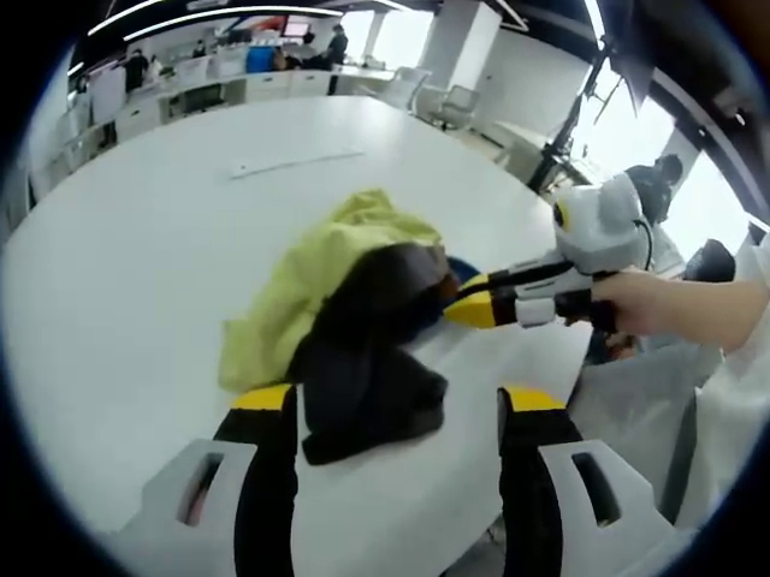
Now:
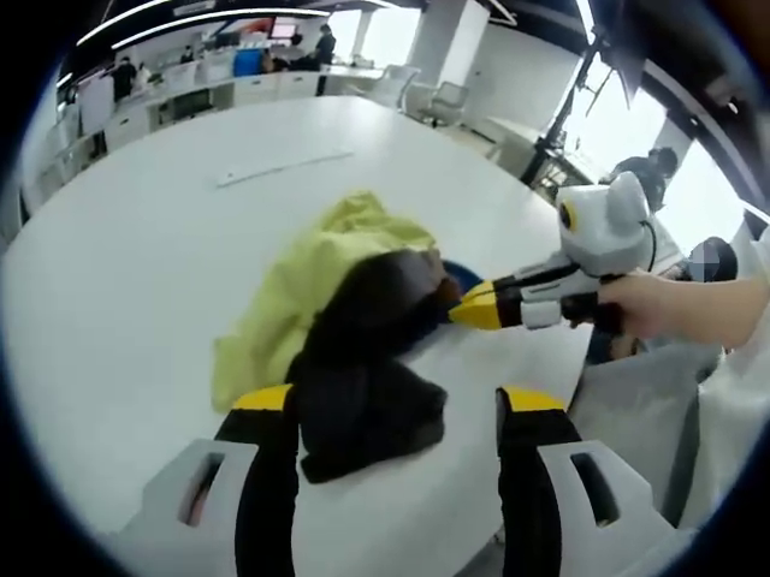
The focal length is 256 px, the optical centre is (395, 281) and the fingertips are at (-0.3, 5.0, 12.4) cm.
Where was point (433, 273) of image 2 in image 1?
[437, 267]
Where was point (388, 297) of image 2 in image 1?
[392, 289]
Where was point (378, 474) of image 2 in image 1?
[378, 457]
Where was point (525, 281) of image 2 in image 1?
[519, 277]
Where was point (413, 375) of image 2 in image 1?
[416, 363]
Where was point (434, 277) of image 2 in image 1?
[438, 271]
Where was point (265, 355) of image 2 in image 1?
[274, 335]
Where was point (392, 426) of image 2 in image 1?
[393, 410]
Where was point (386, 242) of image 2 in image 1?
[393, 235]
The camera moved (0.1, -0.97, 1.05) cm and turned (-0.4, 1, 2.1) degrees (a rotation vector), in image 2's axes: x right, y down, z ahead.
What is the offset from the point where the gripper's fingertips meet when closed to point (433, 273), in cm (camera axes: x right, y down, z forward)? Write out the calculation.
Same point in image 1: (437, 267)
Lens distortion: small
Without the rotation = (437, 267) rotated by (0.4, -1, -2.1) degrees = (432, 264)
Shift in y = 264 − 273 = -9 px, too small to triangulate
Estimated depth ≈ 23.3 cm
Right of the camera = (x − centre x) × depth / focal length = (433 − 395) × 23.3 / 256 = 3.5 cm
Down from the camera = (y − centre y) × depth / focal length = (273 − 281) × 23.3 / 256 = -0.7 cm
From the fingertips = (right, down, depth) − fingertips = (3.5, -0.7, 23.3) − (-0.3, 5.0, 12.4) = (3.8, -5.7, 10.9) cm
Would the fingertips close on that exact spot? no
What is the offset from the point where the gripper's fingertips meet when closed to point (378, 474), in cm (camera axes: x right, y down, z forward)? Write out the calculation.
Same point in image 1: (378, 457)
Lens distortion: too large to triangulate
Estimated depth ≈ 15.9 cm
Right of the camera ≈ -1.4 cm
Down from the camera ≈ 15.2 cm
From the fingertips = (right, down, depth) − fingertips = (-1.4, 15.2, 15.9) − (-0.3, 5.0, 12.4) = (-1.1, 10.2, 3.5) cm
Would the fingertips close on that exact spot? no
